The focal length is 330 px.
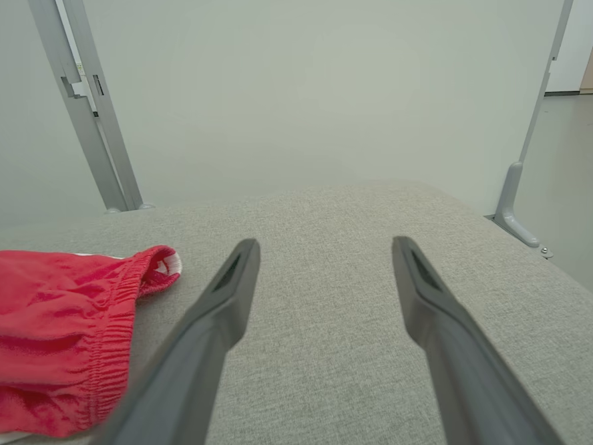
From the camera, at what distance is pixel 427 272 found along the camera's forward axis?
8.8 centimetres

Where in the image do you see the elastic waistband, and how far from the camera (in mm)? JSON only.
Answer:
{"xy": [114, 345], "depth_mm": 181}

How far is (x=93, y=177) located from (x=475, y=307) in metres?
0.72

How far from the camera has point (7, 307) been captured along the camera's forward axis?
0.21 meters

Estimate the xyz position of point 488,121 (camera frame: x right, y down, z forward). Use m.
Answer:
(0.480, -0.251, 0.796)

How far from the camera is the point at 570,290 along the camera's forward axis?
10.74 inches

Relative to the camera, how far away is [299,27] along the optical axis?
618 millimetres

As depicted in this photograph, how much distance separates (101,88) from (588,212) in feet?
6.14

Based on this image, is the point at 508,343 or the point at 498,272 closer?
the point at 508,343

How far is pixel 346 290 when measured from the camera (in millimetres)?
278

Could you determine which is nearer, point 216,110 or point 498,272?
point 498,272

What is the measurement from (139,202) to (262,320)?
0.58 meters

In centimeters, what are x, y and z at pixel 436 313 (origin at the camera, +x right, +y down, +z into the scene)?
(3.3, 2.1, 7.6)

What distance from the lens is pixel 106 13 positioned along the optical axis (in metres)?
0.55

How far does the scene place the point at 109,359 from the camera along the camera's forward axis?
0.579 ft

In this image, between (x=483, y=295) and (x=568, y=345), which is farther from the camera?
(x=483, y=295)

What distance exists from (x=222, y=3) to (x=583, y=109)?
3.64m

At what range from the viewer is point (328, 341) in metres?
0.23
